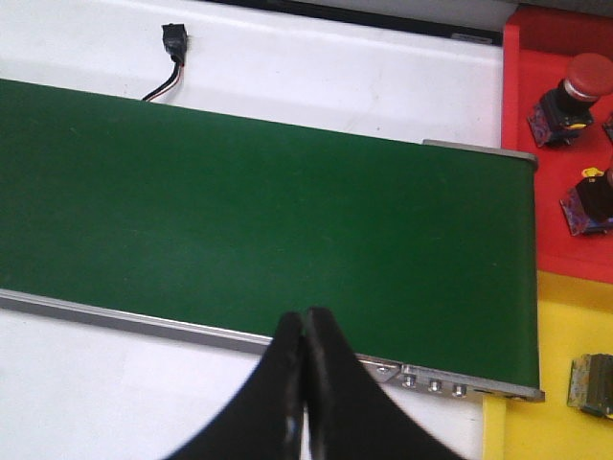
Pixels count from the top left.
Question: Before grasping, in my camera's picture, do I need to go up or down to point straight at the red tray at (543, 37)? Answer in a sentence.
Answer: To point right at the red tray at (543, 37), the image-frame shift for the gripper is up.

Question: lateral/vertical alignment correction for the red-capped button at (590, 69)
(Unit: cm) Roughly is fine. Answer in a sentence.
Answer: Relative to where the gripper currently aims, the red-capped button at (590, 69) lies 20 centimetres to the right and 5 centimetres up.

Question: Would you say the red tray at (543, 37) is left or right of the gripper? Answer in a sentence.
Answer: To grasp the red tray at (543, 37), the jaws have to slide right.

Question: What's the z-distance of the red tray at (543, 37) from the camera? (Unit: cm) Roughly is fine. Answer in a sentence.
Answer: From where the picture was taken, the red tray at (543, 37) is about 43 centimetres away.

